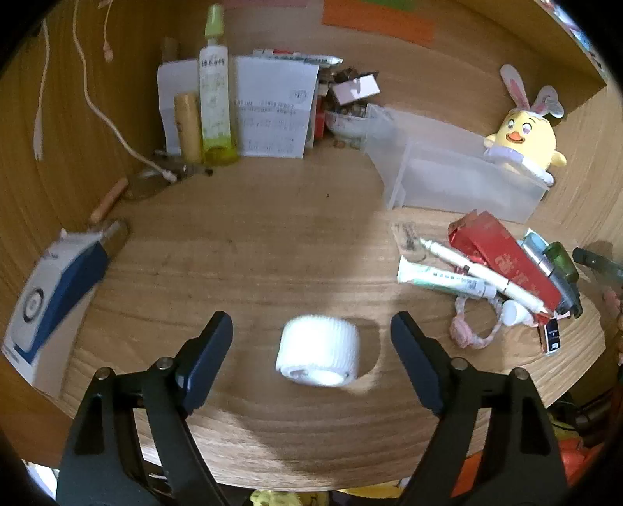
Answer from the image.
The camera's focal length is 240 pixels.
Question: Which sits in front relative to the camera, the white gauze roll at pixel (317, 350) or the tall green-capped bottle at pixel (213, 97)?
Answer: The white gauze roll.

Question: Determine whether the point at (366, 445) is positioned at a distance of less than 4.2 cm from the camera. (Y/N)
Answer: N.

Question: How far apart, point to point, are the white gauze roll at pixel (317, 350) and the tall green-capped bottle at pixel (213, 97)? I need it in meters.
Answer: ~0.279 m.

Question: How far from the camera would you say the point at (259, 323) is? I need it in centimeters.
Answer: ~14.2 cm.

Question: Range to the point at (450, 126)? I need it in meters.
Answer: ~0.302 m.

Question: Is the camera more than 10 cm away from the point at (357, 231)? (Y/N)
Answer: Y.

